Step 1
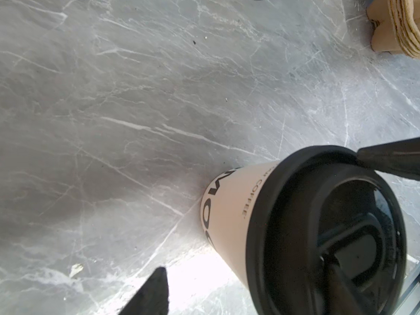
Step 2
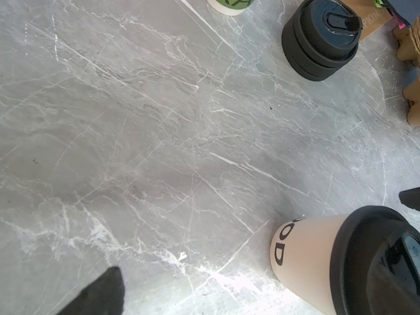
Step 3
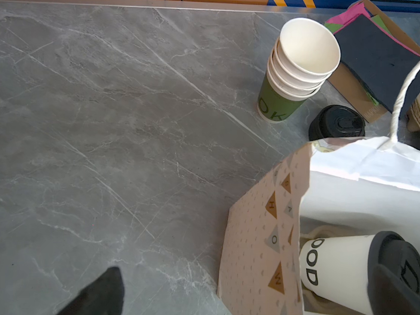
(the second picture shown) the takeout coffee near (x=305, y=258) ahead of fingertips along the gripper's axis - 0.076m
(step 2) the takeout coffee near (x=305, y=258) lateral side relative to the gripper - right
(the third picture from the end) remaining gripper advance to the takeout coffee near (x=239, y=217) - 0.035m
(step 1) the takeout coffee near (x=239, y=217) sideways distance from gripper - 0.003m left
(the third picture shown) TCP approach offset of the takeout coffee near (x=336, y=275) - 0.127m
